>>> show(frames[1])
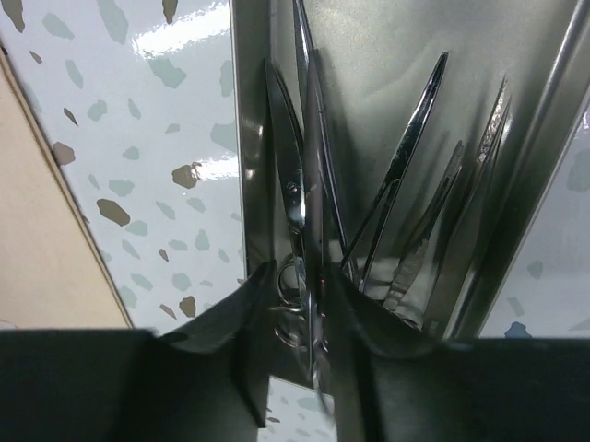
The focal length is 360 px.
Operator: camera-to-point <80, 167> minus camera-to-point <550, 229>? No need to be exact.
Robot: 6 centimetres
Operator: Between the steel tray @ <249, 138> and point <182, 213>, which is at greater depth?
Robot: Point <182, 213>
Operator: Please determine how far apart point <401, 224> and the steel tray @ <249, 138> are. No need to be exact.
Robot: 7 centimetres
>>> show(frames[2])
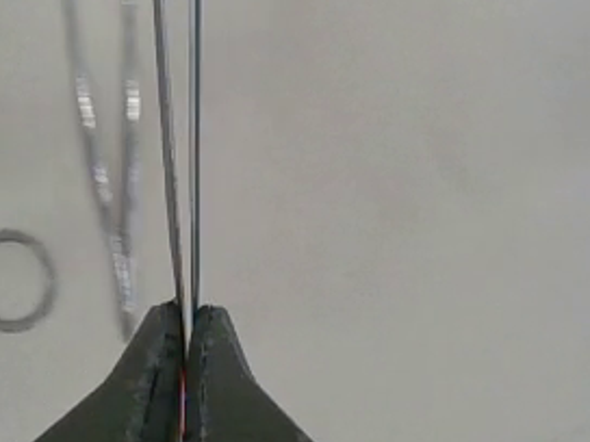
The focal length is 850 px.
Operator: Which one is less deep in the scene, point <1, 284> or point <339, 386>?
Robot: Point <1, 284>
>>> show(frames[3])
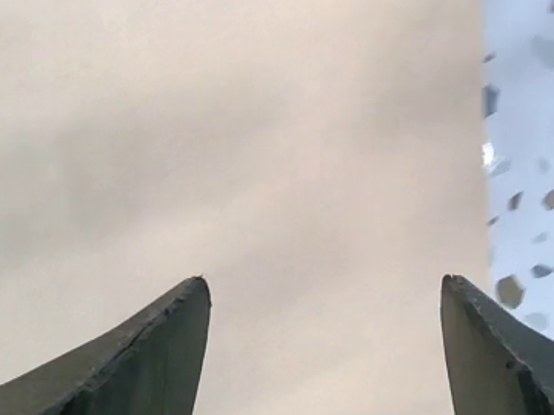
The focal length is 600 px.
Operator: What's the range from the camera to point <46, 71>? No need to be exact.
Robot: 24 centimetres
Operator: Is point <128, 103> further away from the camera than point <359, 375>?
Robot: No
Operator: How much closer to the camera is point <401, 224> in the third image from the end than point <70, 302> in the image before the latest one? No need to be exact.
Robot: 9 centimetres
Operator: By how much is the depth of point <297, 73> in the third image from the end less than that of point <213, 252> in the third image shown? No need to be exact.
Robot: 14 centimetres
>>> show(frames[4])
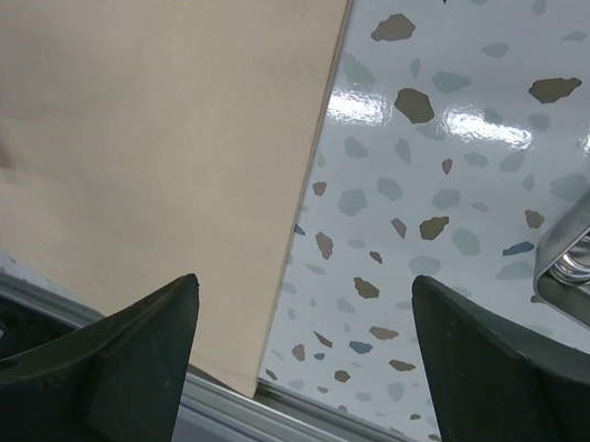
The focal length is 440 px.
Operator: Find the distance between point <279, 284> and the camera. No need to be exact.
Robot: 33 centimetres
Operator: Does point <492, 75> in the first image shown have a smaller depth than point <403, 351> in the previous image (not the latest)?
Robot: Yes
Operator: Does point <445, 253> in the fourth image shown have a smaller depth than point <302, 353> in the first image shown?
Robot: No
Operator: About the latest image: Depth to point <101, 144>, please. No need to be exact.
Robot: 34 centimetres
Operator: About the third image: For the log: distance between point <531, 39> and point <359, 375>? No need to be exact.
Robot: 18 centimetres
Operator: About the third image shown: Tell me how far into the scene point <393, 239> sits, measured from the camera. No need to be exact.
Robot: 28 centimetres
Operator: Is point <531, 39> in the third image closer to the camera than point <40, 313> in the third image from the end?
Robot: No
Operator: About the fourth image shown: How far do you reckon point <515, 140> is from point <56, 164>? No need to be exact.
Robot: 36 centimetres
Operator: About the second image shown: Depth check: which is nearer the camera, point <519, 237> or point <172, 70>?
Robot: Point <172, 70>
